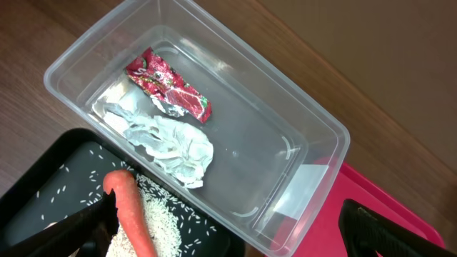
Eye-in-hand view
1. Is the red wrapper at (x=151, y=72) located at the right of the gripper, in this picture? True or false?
False
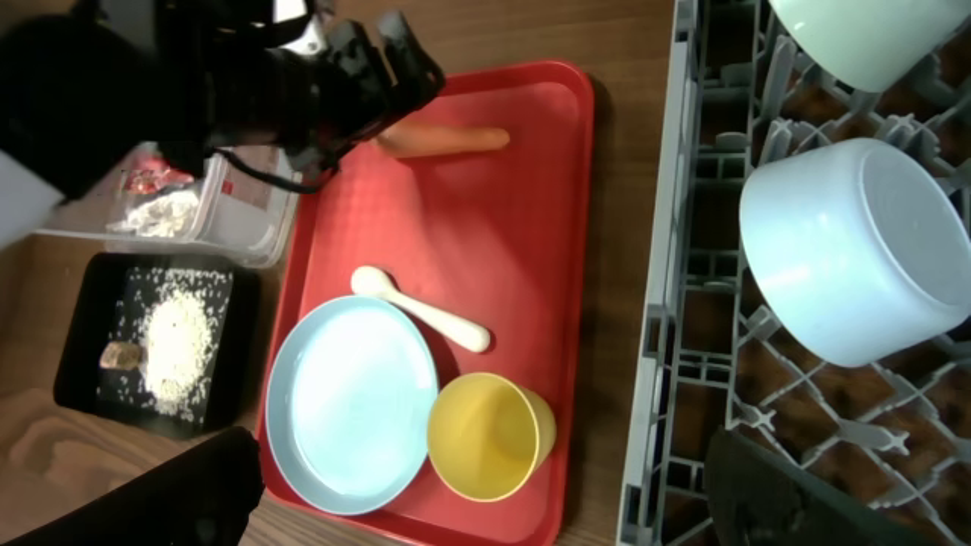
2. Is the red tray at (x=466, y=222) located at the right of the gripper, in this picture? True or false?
False
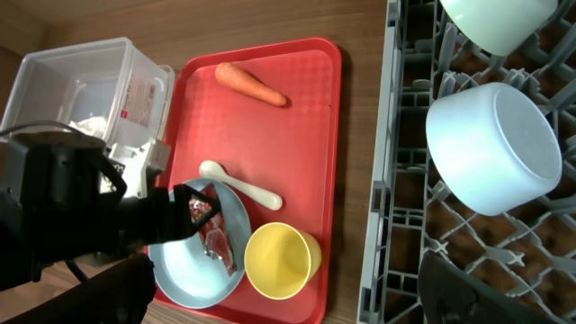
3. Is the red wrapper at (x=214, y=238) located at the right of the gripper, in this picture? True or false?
False
